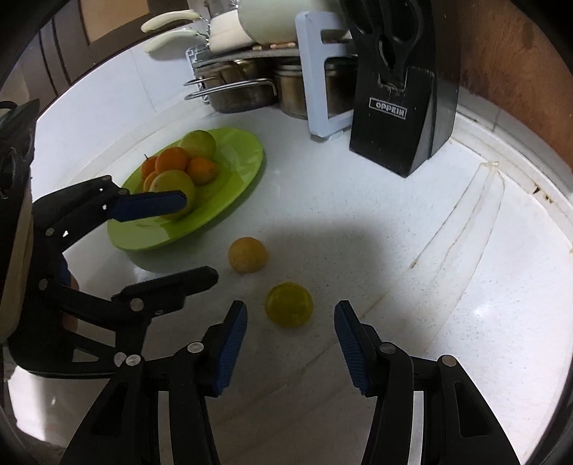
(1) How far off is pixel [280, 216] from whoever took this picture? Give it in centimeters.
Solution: 19.5 cm from the camera.
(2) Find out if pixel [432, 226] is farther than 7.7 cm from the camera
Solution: yes
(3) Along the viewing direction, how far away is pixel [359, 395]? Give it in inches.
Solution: Approximately 4.2 in.
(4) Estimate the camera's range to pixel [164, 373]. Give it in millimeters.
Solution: Somewhere near 63 mm.
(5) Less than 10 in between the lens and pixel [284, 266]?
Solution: yes
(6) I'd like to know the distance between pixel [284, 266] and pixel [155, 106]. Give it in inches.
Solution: Roughly 20.8 in.
